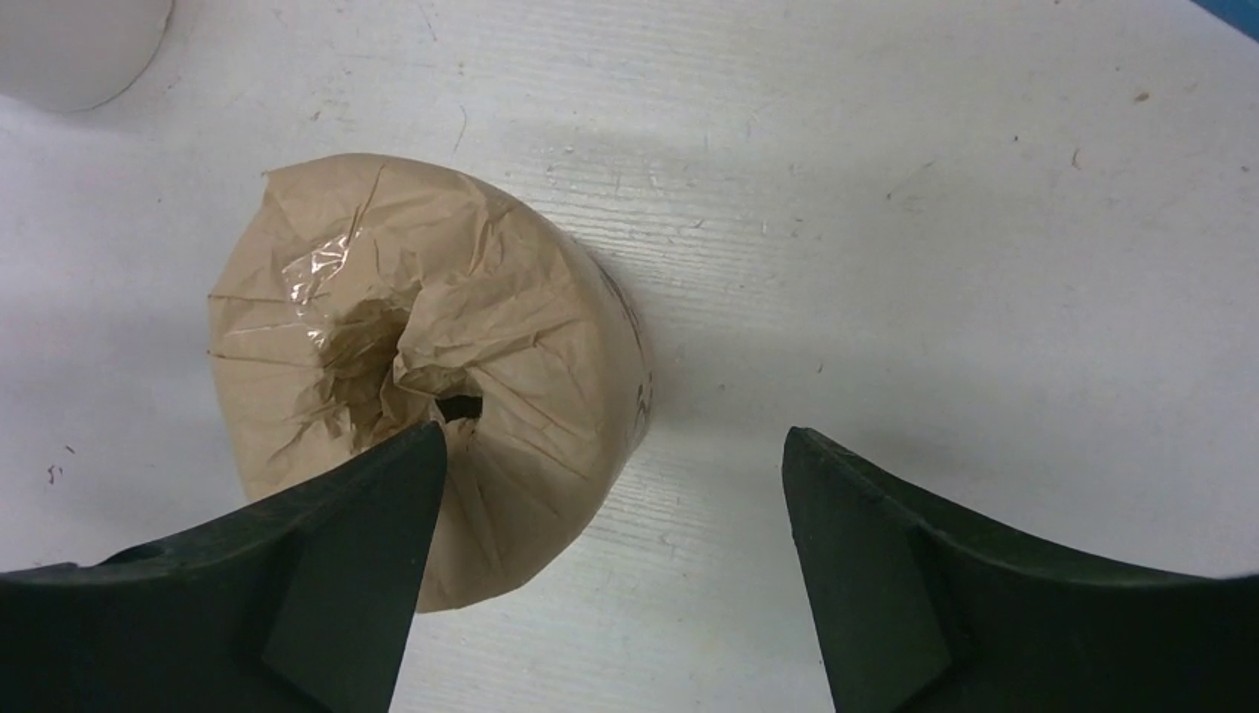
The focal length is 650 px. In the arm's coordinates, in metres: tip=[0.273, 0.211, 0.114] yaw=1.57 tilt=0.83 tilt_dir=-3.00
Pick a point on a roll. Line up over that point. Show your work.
Roll: pixel (431, 357)
Spot straight below the gripper: (611, 434)
Error right in the picture ~ -0.041 m
Error up in the picture ~ 0.018 m
Picture right, in the arm's axes = (cos(yaw), sin(yaw)) = (cos(1.57), sin(1.57)) = (0.001, 1.000)
Picture up, in the arm's axes = (-sin(yaw), cos(yaw)) = (-1.000, 0.001)
Move = error right * picture right + error up * picture up = -0.041 * (0.001, 1.000) + 0.018 * (-1.000, 0.001) = (-0.018, -0.041) m
New position = tip + move = (0.273, 0.211) + (-0.018, -0.041) = (0.255, 0.170) m
Length of the move = sqrt((-0.018)**2 + (-0.041)**2) = 0.045 m
Already lined up (within 0.02 m)? 0.045 >= 0.02, so no
